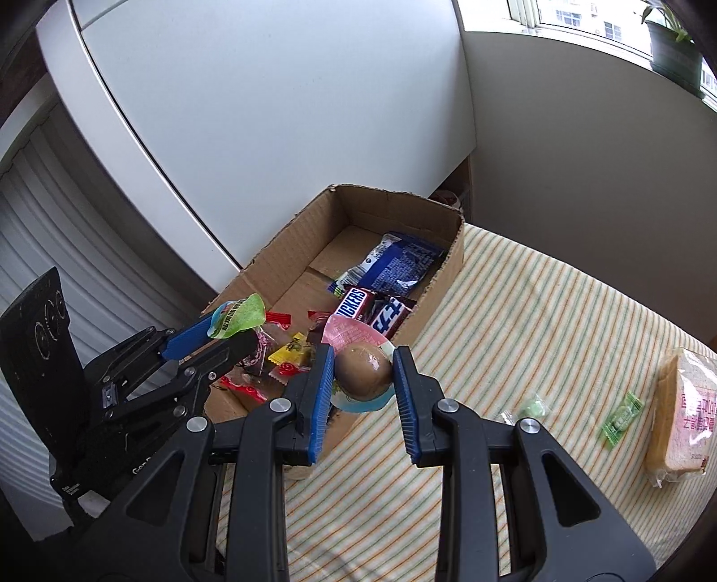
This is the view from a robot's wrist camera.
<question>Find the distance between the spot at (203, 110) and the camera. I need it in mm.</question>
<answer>196 mm</answer>
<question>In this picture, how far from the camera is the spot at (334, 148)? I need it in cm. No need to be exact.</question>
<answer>33 cm</answer>
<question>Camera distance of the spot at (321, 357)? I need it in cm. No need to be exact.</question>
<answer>11 cm</answer>
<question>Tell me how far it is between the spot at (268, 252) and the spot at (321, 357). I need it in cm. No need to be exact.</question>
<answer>20 cm</answer>
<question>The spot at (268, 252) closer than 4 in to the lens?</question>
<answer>nope</answer>
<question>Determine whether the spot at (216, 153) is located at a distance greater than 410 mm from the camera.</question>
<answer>nope</answer>
